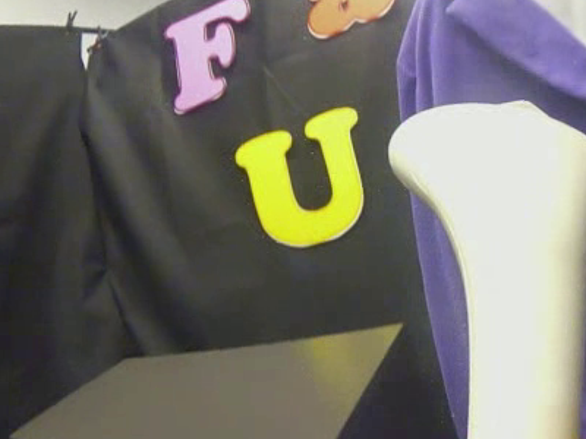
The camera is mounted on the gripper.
So how far away from us is the spot at pixel (331, 189) in this picture (inches)? 41.3
The spot at pixel (328, 310) — depth (inches)? 41.6
Checking: how far is the spot at pixel (434, 2) from my camera right now (inches)? 15.5
How much distance separates the camera from the spot at pixel (312, 346) (inches)? 21.2
How far off is the spot at pixel (331, 189) from the spot at pixel (268, 259) (inches)? 9.2
Tell me the distance from the camera to the spot at pixel (120, 376). Use inches. 27.0
